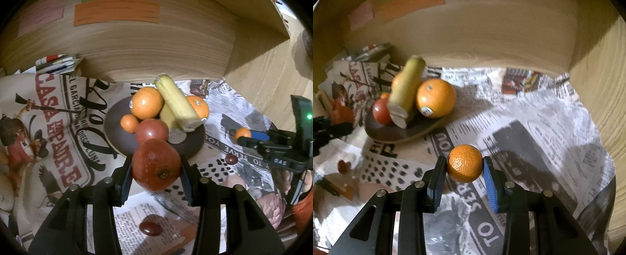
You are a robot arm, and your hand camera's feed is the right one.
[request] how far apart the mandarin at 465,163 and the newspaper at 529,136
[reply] About 127 mm.
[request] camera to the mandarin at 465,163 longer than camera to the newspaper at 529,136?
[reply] No.
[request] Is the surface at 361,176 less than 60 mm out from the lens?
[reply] No.
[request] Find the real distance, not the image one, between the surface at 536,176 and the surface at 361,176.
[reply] About 258 mm.
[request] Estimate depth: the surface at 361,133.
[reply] About 203 mm.
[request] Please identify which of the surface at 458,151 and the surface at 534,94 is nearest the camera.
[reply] The surface at 458,151.
